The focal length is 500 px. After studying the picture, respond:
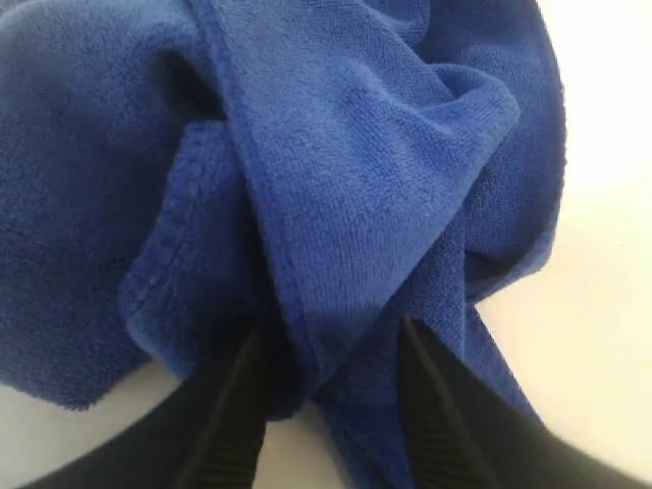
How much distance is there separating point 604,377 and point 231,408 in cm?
14.9

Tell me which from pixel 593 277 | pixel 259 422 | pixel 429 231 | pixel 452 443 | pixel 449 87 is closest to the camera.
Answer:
pixel 452 443

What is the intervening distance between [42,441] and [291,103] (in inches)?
4.04

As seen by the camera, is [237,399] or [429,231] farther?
[429,231]

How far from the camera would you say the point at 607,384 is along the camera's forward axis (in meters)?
0.176

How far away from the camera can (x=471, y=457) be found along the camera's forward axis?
6.6 centimetres

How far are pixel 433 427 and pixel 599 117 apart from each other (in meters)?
0.237

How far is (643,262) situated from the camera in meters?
0.212

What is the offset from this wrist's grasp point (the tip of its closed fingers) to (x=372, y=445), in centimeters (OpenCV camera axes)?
(1.1, 2.5, 0.8)

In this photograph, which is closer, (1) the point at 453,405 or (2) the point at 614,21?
(1) the point at 453,405

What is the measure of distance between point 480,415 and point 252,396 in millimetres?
38

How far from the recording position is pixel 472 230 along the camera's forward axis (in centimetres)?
16.3

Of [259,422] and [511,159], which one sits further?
[511,159]

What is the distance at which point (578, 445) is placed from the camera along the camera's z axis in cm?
16.1

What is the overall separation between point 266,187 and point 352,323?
0.116 ft

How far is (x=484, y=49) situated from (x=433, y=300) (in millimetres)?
109

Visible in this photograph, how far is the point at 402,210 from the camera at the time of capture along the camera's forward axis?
0.117 metres

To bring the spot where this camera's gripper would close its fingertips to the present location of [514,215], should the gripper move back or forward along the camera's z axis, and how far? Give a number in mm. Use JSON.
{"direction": "forward", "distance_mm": 48}

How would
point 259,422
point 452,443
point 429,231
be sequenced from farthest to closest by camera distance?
1. point 429,231
2. point 259,422
3. point 452,443

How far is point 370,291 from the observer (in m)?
0.111

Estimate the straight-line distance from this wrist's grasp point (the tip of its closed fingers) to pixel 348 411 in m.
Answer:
0.021

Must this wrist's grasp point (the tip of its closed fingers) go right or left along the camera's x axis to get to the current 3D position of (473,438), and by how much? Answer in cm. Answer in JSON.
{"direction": "right", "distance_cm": 1.9}

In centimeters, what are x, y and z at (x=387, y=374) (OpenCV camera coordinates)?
(1.6, 3.9, 13.0)

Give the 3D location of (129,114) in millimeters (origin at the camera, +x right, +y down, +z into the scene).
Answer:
(-42, -23, 108)

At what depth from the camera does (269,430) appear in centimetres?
13.9

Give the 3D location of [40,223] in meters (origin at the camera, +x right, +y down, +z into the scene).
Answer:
(-0.062, 0.000, 0.110)

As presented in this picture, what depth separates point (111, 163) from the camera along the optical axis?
113mm
